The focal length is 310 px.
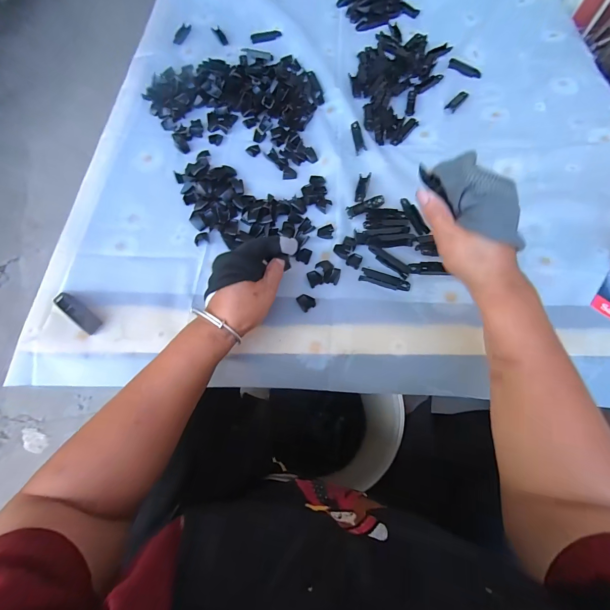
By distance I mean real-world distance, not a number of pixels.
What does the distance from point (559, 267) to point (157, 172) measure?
1.945 ft

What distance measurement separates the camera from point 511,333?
272 mm

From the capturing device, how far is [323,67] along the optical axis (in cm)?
58.8

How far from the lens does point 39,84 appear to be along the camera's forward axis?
1.116 meters

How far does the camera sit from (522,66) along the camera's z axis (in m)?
0.578

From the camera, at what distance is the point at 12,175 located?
3.452ft

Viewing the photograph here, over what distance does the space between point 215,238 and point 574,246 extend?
490 mm

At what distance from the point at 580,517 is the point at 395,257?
30.4cm

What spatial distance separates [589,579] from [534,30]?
88.2 centimetres

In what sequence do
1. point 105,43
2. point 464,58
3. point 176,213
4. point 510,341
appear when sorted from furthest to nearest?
point 105,43
point 464,58
point 176,213
point 510,341

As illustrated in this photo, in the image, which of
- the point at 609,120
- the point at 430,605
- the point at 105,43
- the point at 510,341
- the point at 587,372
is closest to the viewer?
the point at 430,605

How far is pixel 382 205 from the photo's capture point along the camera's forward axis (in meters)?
0.457

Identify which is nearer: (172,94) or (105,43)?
(172,94)

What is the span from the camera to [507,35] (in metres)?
0.621

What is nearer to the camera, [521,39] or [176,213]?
[176,213]

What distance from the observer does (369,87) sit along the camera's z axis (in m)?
0.550

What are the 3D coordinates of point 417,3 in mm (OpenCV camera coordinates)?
(239, -640, 668)

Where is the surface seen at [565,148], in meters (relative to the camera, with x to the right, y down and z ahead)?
(0.415, -0.249, 0.501)

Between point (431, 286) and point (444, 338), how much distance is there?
7.3cm

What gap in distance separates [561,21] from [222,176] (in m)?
0.772

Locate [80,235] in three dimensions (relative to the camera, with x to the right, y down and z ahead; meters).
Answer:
(-0.321, -0.100, 0.448)

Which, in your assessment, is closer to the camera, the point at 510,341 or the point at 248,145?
the point at 510,341

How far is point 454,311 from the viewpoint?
0.386 meters
